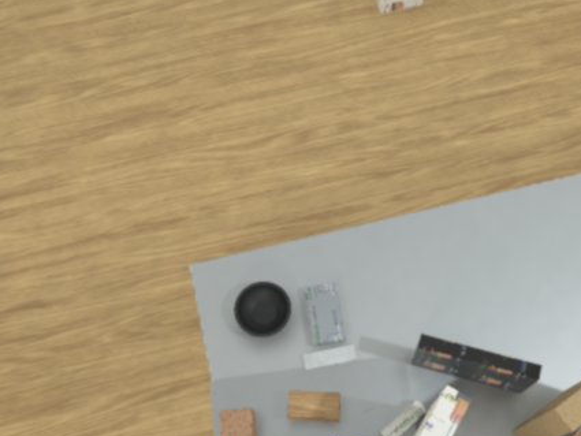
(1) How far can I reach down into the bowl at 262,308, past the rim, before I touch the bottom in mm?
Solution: 23 millimeters
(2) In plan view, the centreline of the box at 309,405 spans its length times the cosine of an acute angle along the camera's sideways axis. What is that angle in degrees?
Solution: 5 degrees
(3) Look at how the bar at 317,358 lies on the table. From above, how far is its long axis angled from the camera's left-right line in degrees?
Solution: 10 degrees
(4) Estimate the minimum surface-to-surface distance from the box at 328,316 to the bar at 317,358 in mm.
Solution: 7 millimeters
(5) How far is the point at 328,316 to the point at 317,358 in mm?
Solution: 62 millimeters
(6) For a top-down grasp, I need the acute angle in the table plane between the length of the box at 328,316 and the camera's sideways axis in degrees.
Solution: 81 degrees
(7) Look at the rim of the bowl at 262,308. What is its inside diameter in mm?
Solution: 72 millimeters
